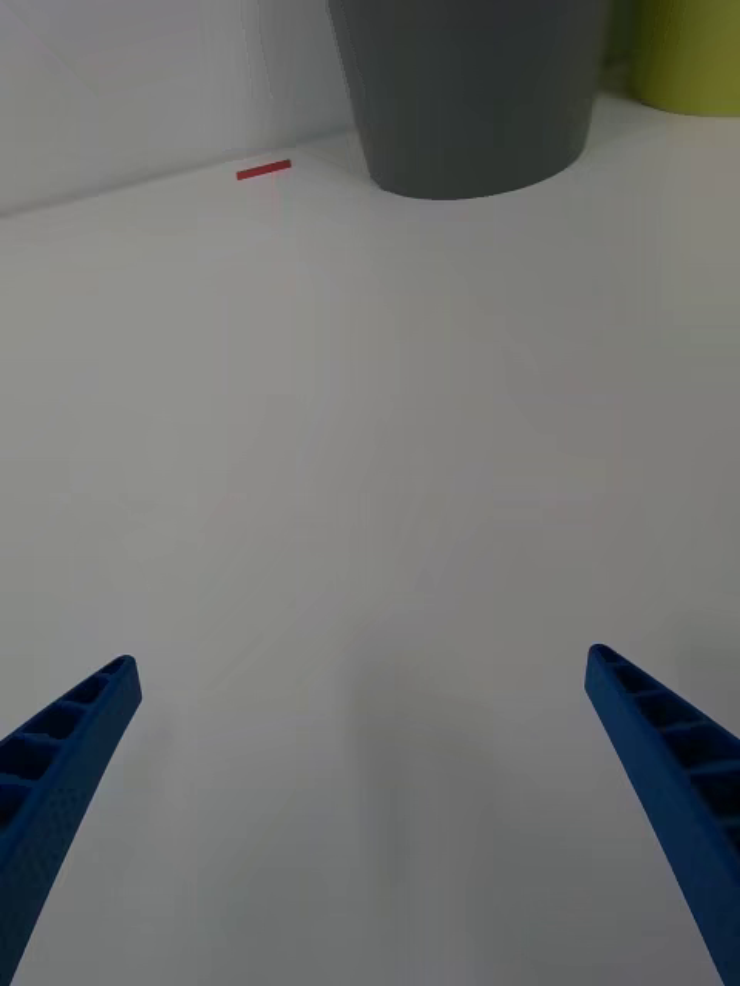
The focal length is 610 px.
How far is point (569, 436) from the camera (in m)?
0.241
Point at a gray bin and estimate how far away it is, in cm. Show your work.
Location: (424, 97)
Opposite edges: (352, 99), (591, 99)
Apparent size = 591 − 352 = 239 px
Actual size ≈ 15.2 cm
Distance from the camera = focal length × actual size / apparent size = 610 × 15.2 / 239 = 38.8 cm
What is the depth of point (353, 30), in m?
0.350
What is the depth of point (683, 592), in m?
0.189
